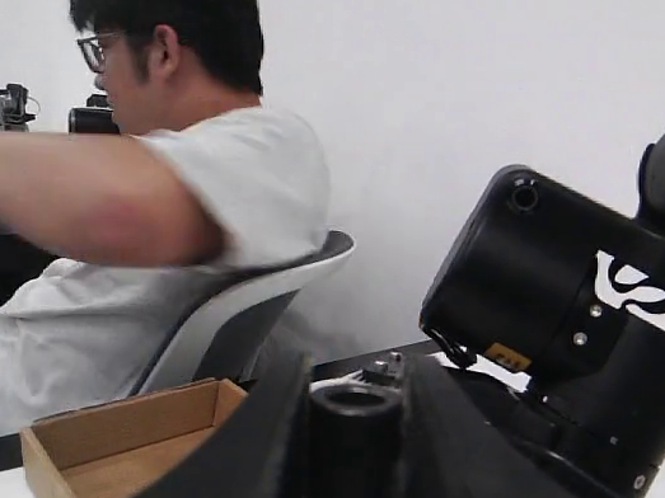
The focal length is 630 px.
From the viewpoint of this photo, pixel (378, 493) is 0.10m away.
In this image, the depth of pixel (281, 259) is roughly 0.59m.
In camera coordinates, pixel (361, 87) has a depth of 1.07m.
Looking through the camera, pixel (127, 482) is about 0.45m away.
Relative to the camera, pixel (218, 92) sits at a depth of 0.67m.
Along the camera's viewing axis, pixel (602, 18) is 0.73m out.
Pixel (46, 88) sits 1.97m from the camera.
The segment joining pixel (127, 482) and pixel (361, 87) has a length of 0.78m.
